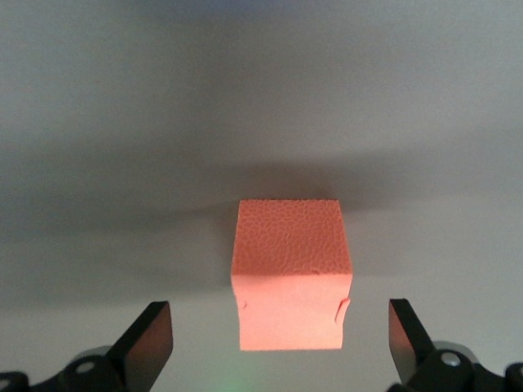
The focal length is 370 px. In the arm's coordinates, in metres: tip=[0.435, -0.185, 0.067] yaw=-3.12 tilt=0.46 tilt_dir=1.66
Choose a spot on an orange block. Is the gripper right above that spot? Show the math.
Orange block: pixel (291, 268)
Going straight down, the gripper lands at: (281, 261)
Gap right in the picture: about 0.005 m
Gap up in the picture: about 0.000 m
Picture right, in the arm's axes = (cos(yaw), sin(yaw)) = (cos(-3.12), sin(-3.12)) = (-1.000, -0.022)
Picture up, in the arm's axes = (-sin(yaw), cos(yaw)) = (0.022, -1.000)
Move = gap right * picture right + gap up * picture up = 0.005 * (-1.000, -0.022) + 0.000 * (0.022, -1.000) = (-0.005, 0.000) m
Goal = tip + move = (0.435, -0.185) + (-0.005, 0.000) = (0.430, -0.185) m
Distance to move = sqrt((-0.005)^2 + 0.000^2) = 0.005 m
Lined up (within 0.02 m)? 0.005 < 0.02, so yes
